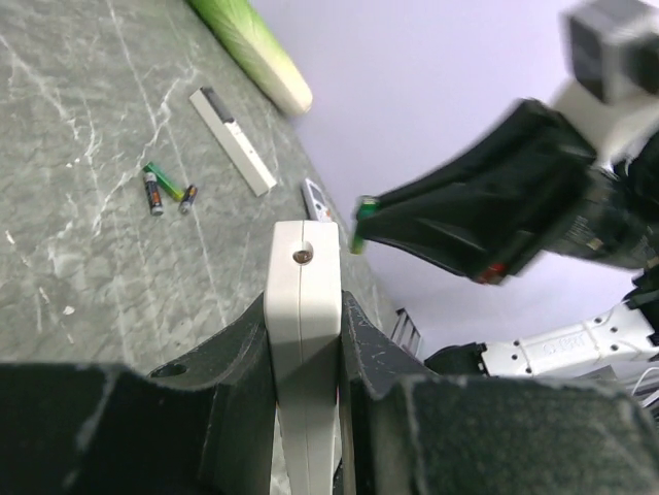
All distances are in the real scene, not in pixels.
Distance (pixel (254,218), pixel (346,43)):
464 millimeters
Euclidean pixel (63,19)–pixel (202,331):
327 millimeters
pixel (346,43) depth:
777 millimeters
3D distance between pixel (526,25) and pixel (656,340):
538 millimeters
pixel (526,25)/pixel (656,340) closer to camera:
pixel (656,340)
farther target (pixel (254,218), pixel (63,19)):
pixel (254,218)
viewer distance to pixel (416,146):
777 millimeters
